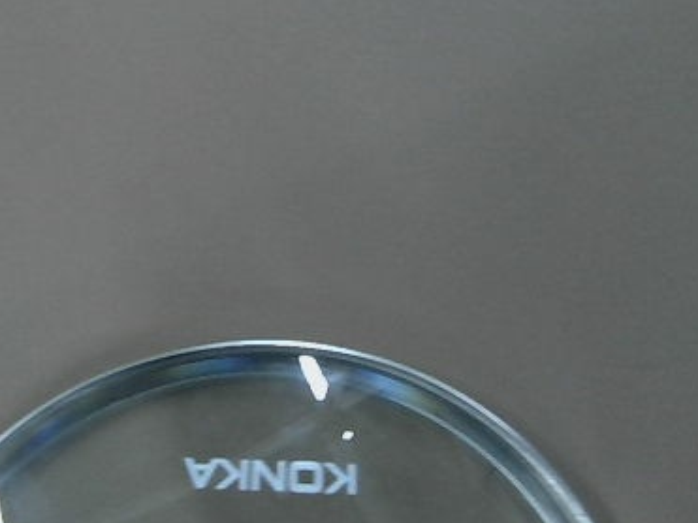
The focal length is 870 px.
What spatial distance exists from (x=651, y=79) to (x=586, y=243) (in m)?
0.047

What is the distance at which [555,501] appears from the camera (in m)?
0.208

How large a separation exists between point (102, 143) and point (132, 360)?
0.053 metres

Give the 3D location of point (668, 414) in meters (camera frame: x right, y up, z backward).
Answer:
(0.077, -0.037, -0.220)

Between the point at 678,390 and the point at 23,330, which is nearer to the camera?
the point at 23,330

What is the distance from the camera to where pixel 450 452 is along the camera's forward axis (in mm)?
206

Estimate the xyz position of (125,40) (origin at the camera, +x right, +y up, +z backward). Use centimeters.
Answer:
(-5.5, 5.5, -21.2)

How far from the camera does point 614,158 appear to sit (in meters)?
0.227

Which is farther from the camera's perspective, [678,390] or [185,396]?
[678,390]

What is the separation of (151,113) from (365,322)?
0.073 m

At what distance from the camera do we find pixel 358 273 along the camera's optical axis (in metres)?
0.213

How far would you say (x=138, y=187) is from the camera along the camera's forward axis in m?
0.208

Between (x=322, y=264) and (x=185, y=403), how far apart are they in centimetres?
4.7

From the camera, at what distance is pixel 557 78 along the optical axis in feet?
0.747

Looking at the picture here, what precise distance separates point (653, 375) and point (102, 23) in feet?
0.527

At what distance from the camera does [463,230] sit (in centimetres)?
21.9

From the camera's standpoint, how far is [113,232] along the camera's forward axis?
0.206 m

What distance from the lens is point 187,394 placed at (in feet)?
0.652

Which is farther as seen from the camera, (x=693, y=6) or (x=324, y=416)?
(x=693, y=6)

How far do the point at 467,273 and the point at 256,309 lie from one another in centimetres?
5.2

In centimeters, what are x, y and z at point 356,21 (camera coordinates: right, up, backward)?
(0.2, 6.0, -22.2)
